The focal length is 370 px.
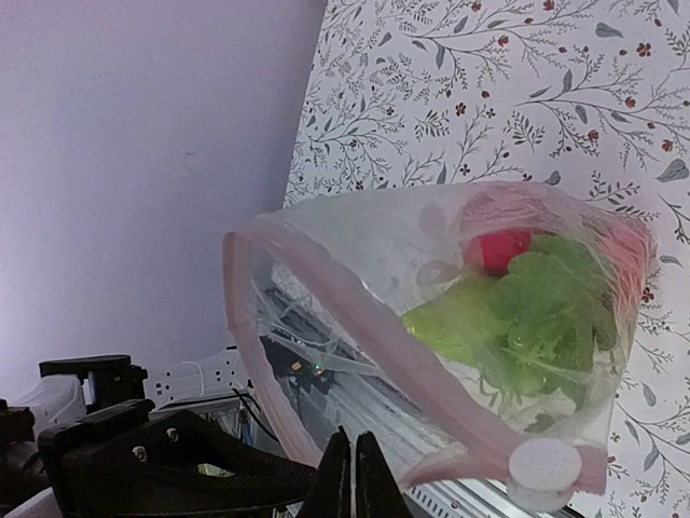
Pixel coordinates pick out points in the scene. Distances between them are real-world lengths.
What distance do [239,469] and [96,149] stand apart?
0.652 metres

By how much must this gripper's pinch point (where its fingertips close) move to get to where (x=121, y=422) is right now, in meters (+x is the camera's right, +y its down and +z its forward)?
(-0.094, 0.016, 0.028)

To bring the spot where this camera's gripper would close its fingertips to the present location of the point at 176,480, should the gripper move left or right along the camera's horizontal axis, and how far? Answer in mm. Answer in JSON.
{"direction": "left", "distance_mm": 56}

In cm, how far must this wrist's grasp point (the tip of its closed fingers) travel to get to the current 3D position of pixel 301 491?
2.9

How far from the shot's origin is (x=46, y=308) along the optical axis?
1.795 feet

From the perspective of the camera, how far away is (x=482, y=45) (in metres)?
0.384

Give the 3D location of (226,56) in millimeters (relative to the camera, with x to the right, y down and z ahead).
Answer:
(-240, -401, 636)

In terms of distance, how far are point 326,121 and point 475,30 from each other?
0.327m

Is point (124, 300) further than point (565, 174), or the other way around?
point (124, 300)

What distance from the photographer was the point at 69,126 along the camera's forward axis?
0.496 m

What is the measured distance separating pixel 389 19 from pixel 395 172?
26.4 cm

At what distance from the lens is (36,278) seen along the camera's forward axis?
522mm

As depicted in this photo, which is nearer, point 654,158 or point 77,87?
point 654,158

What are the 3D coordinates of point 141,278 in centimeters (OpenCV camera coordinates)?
(-41.5, 4.5, 66.7)

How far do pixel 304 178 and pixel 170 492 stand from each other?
2.125 feet

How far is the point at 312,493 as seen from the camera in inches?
2.52

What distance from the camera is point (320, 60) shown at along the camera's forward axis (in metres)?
0.664

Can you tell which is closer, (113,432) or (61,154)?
(113,432)

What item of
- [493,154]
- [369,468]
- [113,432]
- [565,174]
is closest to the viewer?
[369,468]

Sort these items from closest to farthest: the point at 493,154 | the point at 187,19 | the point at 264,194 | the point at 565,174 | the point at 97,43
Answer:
the point at 565,174
the point at 493,154
the point at 97,43
the point at 187,19
the point at 264,194

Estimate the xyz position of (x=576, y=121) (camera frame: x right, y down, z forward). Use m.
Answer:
(0.232, -0.137, 0.304)

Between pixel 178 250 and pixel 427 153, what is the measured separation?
20.69 inches

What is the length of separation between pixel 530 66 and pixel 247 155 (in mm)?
574

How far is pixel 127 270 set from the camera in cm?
64.3

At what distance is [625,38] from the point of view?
247mm

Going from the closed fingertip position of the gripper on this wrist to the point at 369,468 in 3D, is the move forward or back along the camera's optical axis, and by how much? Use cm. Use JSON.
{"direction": "back", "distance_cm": 2.1}

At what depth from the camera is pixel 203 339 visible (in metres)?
0.791
